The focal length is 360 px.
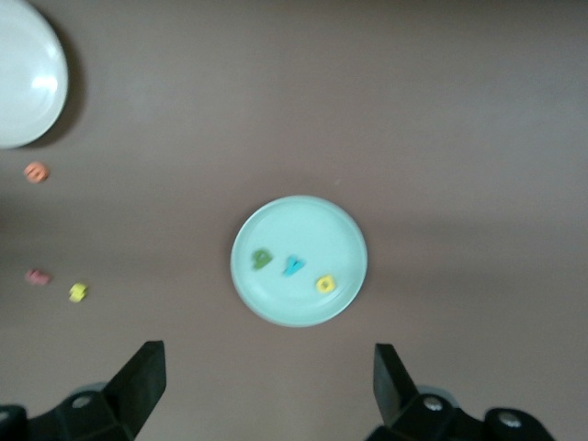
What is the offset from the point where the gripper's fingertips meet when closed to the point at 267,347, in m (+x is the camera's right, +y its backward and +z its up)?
(-0.036, -0.416, -0.146)

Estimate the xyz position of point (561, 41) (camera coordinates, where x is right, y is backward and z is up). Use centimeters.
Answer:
(36.0, -47.9, 24.5)

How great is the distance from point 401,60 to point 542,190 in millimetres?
282

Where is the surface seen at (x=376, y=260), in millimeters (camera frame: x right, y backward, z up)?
(122, -546, -59)

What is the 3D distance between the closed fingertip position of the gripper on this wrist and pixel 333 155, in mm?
390

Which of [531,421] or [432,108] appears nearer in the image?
[531,421]

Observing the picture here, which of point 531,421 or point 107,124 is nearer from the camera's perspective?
point 531,421

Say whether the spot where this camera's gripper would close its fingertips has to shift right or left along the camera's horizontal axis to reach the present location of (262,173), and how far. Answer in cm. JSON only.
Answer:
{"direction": "left", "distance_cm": 3.9}

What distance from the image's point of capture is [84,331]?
0.58 metres

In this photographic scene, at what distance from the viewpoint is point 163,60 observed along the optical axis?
0.49 m

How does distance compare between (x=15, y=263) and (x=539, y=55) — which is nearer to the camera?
(x=539, y=55)

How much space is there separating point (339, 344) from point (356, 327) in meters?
0.04

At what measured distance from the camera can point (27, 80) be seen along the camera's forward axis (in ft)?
1.62

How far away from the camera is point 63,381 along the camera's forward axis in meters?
0.60

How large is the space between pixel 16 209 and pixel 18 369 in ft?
0.92

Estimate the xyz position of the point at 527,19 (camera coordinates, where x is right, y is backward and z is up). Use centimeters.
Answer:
(31.2, -47.4, 27.2)

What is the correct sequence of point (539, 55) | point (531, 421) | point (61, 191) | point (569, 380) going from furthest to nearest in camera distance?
point (569, 380), point (61, 191), point (539, 55), point (531, 421)

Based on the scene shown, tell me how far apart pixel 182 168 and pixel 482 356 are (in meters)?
0.56

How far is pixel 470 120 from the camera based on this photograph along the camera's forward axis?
50.1cm

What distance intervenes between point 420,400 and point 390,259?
451mm

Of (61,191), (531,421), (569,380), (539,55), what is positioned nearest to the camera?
(531,421)

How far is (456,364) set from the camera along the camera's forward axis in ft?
1.89

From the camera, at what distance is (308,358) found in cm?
58.2

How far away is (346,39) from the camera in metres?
0.48

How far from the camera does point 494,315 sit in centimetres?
55.8

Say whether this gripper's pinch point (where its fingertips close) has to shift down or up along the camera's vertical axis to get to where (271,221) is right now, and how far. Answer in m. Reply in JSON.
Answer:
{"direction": "up", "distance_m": 0.060}

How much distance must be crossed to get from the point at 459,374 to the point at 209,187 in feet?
1.65
